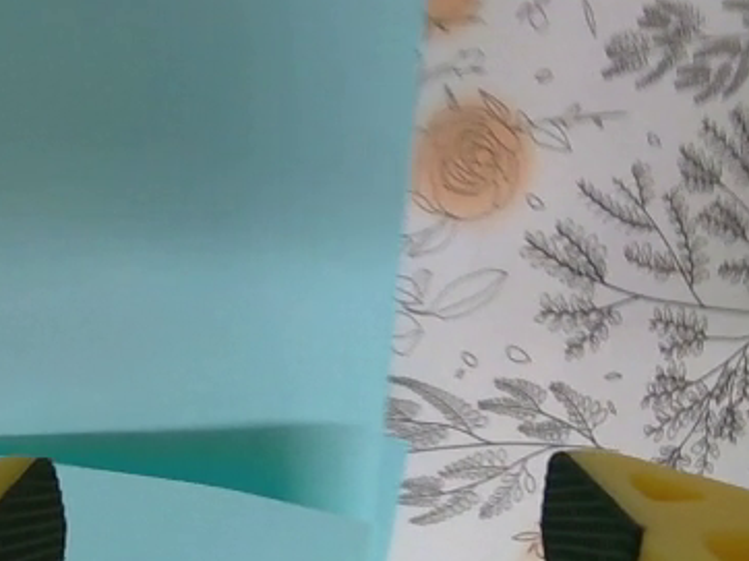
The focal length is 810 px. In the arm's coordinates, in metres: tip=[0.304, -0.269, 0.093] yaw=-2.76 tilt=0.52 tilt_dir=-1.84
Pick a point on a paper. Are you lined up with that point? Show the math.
Paper: pixel (230, 549)
Going straight down, the gripper lands at: (174, 345)
Offset right in the image ≈ 0.010 m
Offset up in the image ≈ -0.045 m
Image right, in the arm's axes = (cos(yaw), sin(yaw)) = (cos(-2.76), sin(-2.76)) = (-0.928, -0.372)
Image up, in the arm's axes = (-sin(yaw), cos(yaw)) = (0.372, -0.928)
Move = offset right × image right + offset up × image up = 0.010 × (-0.928, -0.372) + (-0.045) × (0.372, -0.928) = (-0.026, 0.038) m
Target = tip + move = (0.304, -0.269) + (-0.026, 0.038) = (0.278, -0.231) m
Distance to move = √((-0.026)² + 0.038²) = 0.046 m
Lined up (within 0.02 m)? 0.046 ≥ 0.02, so no
